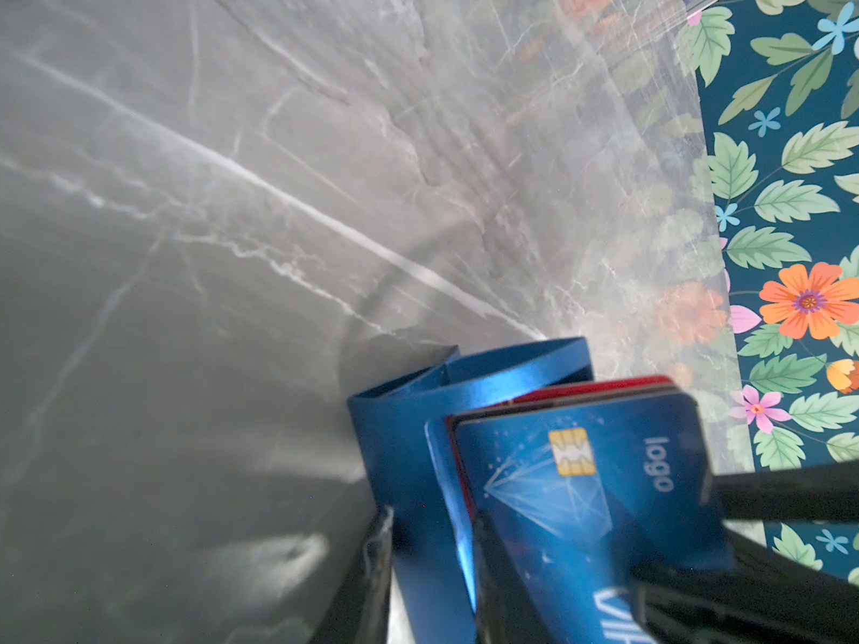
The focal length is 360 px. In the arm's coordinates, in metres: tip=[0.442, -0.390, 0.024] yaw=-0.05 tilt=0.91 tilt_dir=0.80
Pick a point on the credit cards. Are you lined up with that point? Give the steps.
Credit cards: pixel (578, 475)
Where the gripper would land, going straight down: (437, 527)
Offset right in the picture ≈ 0.007 m
Offset up in the picture ≈ 0.017 m
Picture right, in the arm's axes = (cos(yaw), sin(yaw)) = (cos(-0.05), sin(-0.05)) = (0.999, -0.050)
Picture up, in the arm's axes = (-sin(yaw), cos(yaw)) = (0.050, 0.999)
Move = offset right × picture right + offset up × picture up = 0.007 × (0.999, -0.050) + 0.017 × (0.050, 0.999) = (0.008, 0.017) m
New position = tip + move = (0.442, -0.390) + (0.008, 0.017) = (0.450, -0.373) m
Length of the move = √(0.008² + 0.017²) = 0.019 m
Lined up (within 0.02 m)? 0.019 < 0.02, so yes
